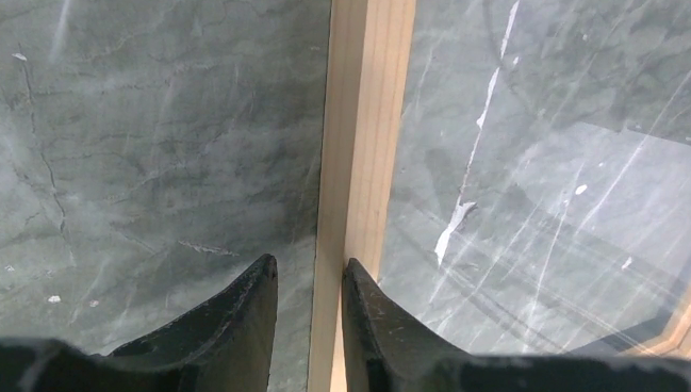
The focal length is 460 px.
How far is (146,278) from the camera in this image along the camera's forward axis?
0.14 m

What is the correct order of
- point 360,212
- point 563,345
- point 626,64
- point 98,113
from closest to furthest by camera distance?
point 98,113 < point 360,212 < point 626,64 < point 563,345

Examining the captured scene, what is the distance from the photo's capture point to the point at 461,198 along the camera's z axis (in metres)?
0.20

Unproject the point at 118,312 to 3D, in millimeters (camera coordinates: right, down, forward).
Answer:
(-72, 37, 141)

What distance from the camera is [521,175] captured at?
0.21m

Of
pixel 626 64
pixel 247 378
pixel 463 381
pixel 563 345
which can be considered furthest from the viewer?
pixel 563 345

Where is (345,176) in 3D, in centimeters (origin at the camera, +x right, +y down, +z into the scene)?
(0.0, -0.6, 14.2)

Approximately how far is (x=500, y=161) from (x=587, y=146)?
2.22 inches

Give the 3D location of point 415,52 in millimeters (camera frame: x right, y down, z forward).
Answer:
(23, -47, 152)

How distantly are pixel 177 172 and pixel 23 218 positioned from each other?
1.59 inches

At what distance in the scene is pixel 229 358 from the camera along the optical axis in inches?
3.00

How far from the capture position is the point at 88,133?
0.375 feet

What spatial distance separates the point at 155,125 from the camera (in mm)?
122

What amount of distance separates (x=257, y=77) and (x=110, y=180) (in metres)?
0.05

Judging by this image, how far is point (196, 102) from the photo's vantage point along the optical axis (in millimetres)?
124

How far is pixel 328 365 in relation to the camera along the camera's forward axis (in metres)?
0.18

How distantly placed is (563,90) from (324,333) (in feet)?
0.46

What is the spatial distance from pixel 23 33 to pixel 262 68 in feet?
0.18

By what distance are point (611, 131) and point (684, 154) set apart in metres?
0.08

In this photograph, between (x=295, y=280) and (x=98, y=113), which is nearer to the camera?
(x=98, y=113)

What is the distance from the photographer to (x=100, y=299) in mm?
136

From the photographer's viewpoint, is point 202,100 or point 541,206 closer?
point 202,100

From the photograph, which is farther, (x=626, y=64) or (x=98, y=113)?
(x=626, y=64)
